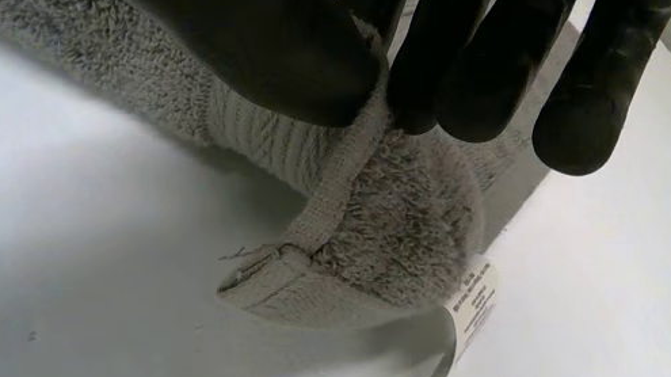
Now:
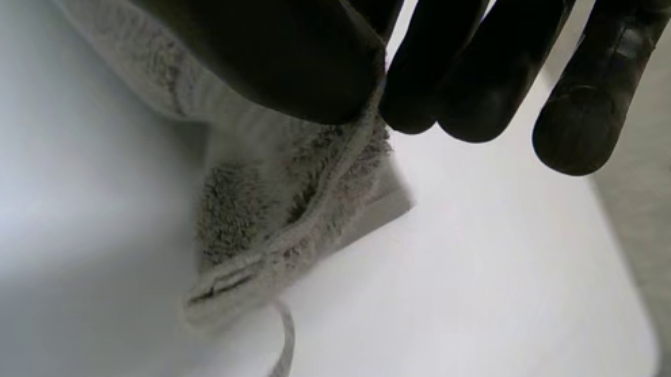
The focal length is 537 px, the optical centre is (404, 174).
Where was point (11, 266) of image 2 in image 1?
out of view
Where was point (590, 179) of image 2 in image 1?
out of view
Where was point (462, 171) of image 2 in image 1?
out of view
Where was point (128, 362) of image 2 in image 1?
out of view
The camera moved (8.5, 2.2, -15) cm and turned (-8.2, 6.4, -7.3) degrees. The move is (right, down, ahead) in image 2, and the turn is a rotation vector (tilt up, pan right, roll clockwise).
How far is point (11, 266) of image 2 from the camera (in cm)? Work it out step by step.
Same point in image 1: out of view, so can't triangulate
Estimated depth ≈ 24.8 cm
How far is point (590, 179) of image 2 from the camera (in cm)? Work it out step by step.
Same point in image 1: out of view, so can't triangulate
Estimated depth ≈ 74.5 cm
